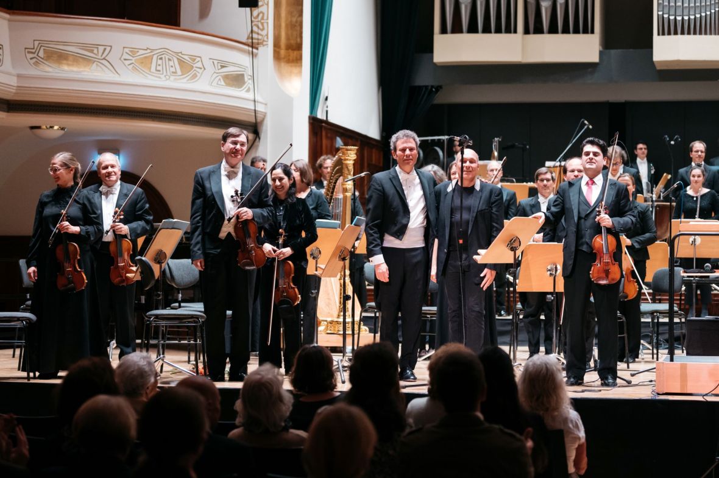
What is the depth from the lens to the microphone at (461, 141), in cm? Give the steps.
Edge pixels: (453, 143), (472, 141)
True span across the line of sight ≈ 11.0 cm
Apparent span = √((472 - 453)² + (143 - 141)²) = 19 px
Focal length ≈ 1770 px
Depth = focal length · true span / apparent span = 1770 · 11.0 / 19 = 1024.7 cm
